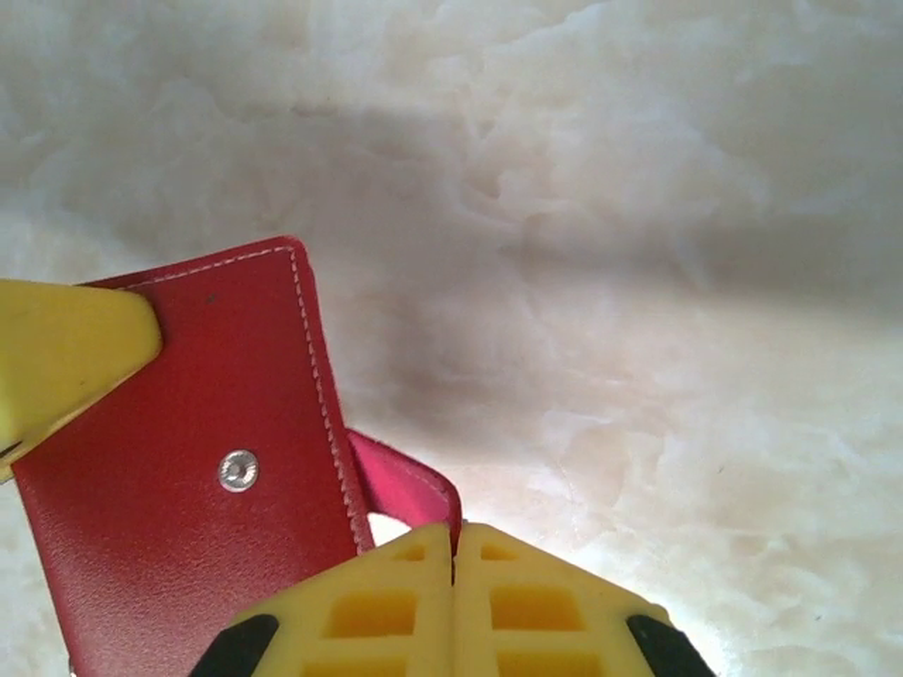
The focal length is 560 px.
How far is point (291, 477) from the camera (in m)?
0.13
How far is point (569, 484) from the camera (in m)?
0.18
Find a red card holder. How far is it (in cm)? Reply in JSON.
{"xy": [151, 550], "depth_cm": 12.7}
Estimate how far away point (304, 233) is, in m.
0.21
